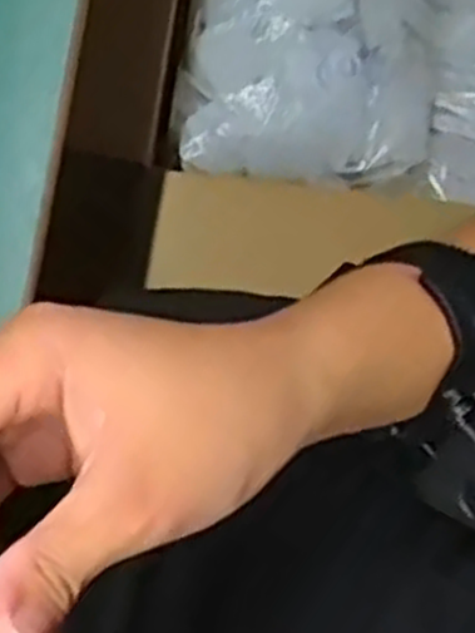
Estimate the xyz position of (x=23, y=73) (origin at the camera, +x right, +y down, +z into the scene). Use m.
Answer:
(-0.111, -0.127, 0.508)

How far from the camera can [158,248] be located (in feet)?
2.734

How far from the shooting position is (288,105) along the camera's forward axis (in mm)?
902

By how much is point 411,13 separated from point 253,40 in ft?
0.526

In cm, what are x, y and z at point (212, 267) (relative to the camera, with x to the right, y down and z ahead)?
(-2.2, -4.2, 84.5)

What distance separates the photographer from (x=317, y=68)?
892mm

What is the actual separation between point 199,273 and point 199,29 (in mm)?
279

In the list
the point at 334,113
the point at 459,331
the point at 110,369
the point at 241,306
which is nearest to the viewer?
the point at 110,369

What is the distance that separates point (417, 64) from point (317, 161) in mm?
163

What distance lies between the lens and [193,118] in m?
0.908

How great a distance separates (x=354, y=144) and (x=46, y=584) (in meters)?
0.711

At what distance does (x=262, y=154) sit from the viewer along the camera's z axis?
0.897 meters

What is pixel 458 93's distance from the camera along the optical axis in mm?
1018

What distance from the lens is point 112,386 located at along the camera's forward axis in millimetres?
280

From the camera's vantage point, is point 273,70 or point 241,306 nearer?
point 241,306

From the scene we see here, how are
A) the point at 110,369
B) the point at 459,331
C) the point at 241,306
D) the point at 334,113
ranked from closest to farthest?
the point at 110,369
the point at 459,331
the point at 241,306
the point at 334,113

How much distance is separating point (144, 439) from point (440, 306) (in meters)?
0.118

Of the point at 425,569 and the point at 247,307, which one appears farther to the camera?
the point at 247,307

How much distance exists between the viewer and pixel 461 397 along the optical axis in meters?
0.350

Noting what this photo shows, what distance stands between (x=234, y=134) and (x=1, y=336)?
650mm

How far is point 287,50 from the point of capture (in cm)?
91.2

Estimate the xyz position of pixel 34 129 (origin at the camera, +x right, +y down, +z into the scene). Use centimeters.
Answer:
(-10.4, -9.6, 50.4)

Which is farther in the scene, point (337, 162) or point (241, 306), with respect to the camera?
point (337, 162)
